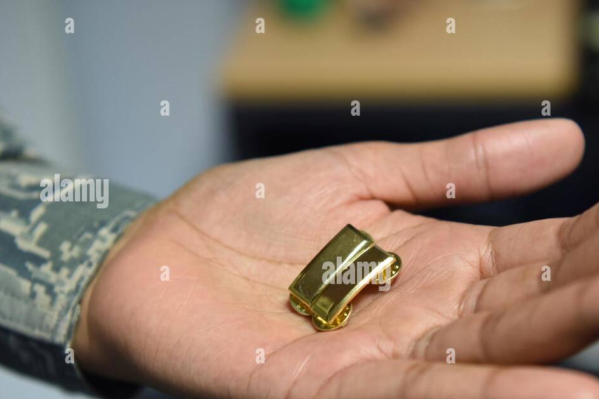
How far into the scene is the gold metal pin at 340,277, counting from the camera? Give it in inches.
approximately 11.0 inches
